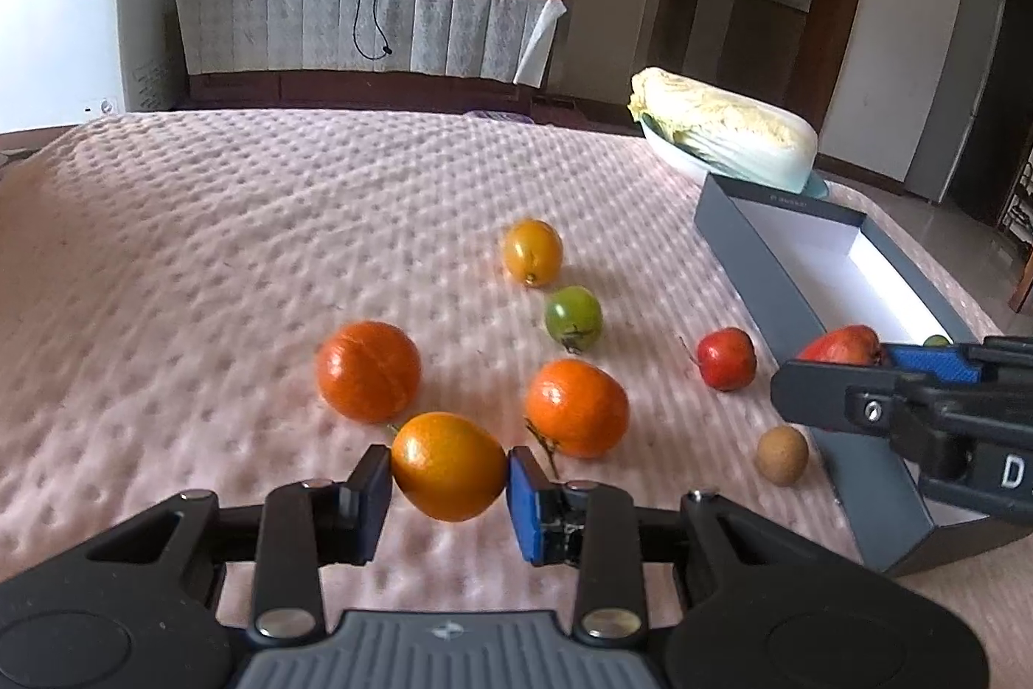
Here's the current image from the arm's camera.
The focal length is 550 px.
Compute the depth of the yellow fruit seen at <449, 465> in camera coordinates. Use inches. 5.4 inches
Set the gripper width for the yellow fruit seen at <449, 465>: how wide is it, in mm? 31 millimeters
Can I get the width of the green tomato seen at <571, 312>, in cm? 2.9 centimeters
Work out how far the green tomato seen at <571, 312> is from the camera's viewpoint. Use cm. 24.9 centimeters
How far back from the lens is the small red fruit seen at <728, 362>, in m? 0.233 meters
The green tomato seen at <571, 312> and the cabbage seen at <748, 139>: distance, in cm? 32.3 centimeters
